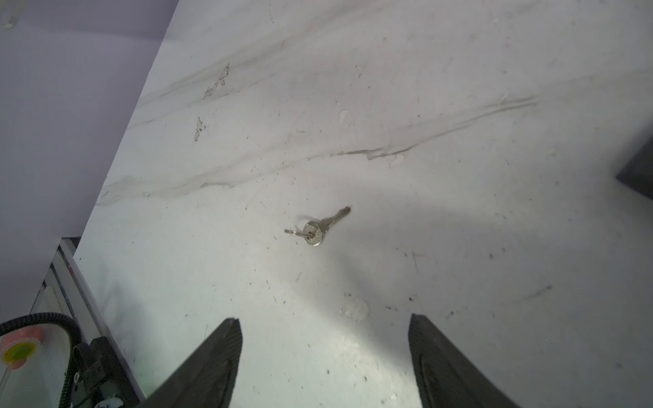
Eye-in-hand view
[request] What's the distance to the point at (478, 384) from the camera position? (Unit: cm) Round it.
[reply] about 6 centimetres
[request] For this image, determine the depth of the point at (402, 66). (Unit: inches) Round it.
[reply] about 6 inches
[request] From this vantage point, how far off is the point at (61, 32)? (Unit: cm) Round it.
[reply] about 30 centimetres
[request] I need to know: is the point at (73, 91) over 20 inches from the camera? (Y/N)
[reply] N
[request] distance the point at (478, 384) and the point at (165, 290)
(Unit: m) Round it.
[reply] about 0.27 metres
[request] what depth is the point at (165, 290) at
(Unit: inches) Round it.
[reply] about 9 inches
